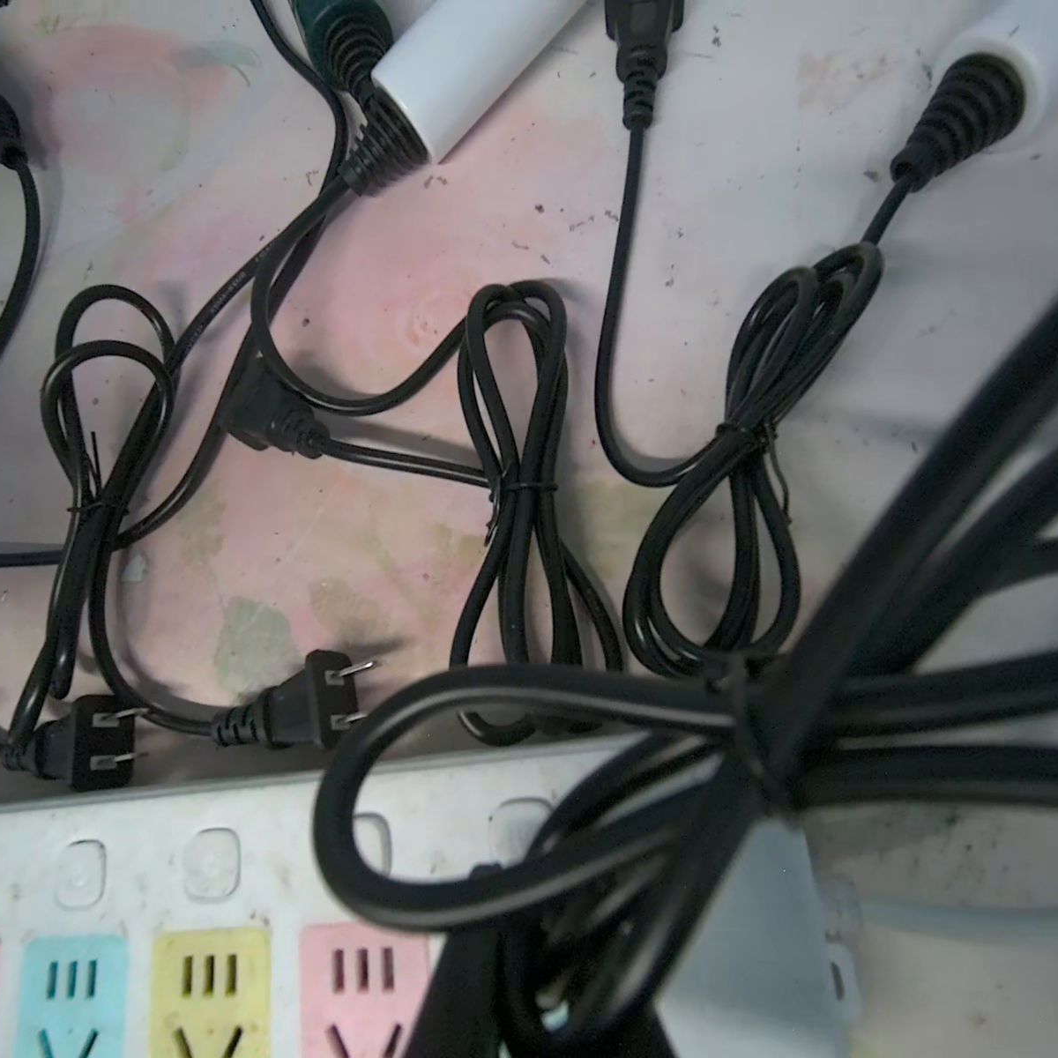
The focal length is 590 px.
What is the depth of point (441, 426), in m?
0.201
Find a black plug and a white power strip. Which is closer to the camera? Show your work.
Black plug: pixel (78, 751), depth ~ 18.5 cm
White power strip: pixel (131, 923), depth ~ 15.3 cm
Depths: 15.3 < 18.5
Closer to the camera: white power strip
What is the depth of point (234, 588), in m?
0.207
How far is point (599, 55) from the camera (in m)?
0.220
